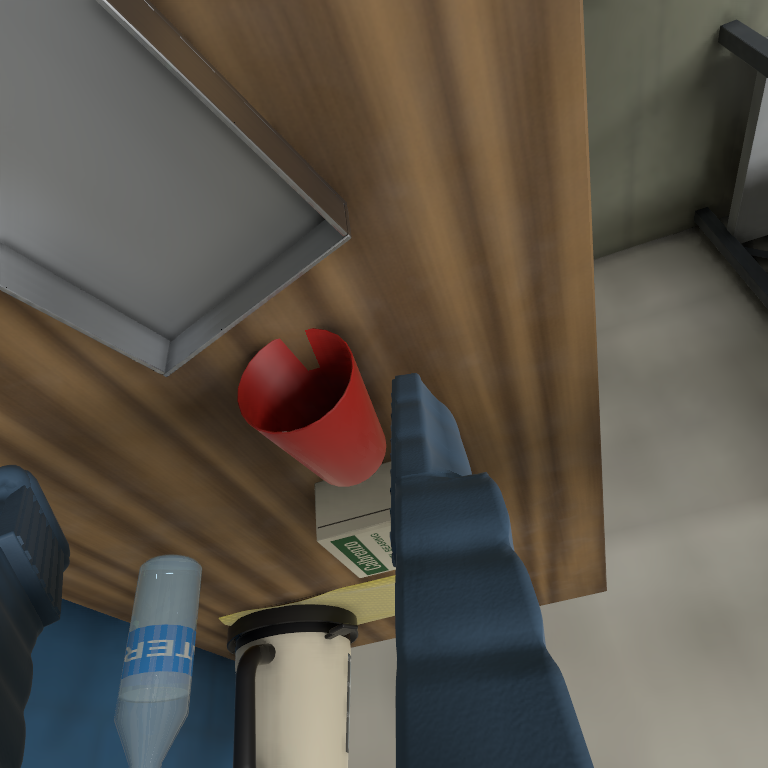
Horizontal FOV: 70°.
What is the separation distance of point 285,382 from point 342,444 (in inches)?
2.58

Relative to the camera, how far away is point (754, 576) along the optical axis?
0.868m

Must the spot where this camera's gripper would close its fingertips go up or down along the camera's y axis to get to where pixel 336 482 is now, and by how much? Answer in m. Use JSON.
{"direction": "down", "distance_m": 0.054}

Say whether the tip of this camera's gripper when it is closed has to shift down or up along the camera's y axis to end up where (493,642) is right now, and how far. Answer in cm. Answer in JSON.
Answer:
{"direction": "down", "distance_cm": 2.3}

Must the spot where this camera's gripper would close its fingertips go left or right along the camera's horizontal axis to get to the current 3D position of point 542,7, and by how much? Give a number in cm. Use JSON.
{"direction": "right", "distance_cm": 5.8}

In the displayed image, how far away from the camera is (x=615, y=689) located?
0.842 meters

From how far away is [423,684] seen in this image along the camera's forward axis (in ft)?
0.233

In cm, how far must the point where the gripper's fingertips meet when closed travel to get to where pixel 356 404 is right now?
12.6

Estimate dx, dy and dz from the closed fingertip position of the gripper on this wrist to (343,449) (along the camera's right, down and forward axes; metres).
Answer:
(-0.030, 0.026, 0.138)

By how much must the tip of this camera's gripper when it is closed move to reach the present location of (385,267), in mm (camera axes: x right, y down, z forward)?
(-4, -80, 113)

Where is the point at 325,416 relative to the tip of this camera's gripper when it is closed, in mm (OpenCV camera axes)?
(-37, 4, 103)

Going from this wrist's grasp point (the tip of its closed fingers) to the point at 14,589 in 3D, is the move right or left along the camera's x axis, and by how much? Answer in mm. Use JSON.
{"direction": "left", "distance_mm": 102}

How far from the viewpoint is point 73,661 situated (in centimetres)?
62.3

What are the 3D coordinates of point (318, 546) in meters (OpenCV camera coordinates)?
(-0.070, 0.174, 0.583)

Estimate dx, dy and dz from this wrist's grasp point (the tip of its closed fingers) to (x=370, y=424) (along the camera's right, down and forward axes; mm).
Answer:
(-14, 12, 152)

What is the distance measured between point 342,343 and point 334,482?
4.13 inches

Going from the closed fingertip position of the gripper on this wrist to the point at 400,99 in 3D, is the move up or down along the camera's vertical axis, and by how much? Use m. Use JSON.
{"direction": "up", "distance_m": 0.138}

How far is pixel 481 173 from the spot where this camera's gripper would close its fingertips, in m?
0.147

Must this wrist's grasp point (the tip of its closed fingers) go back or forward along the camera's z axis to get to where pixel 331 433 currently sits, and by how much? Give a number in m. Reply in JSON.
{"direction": "forward", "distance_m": 0.118}

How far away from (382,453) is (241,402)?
4.25 inches
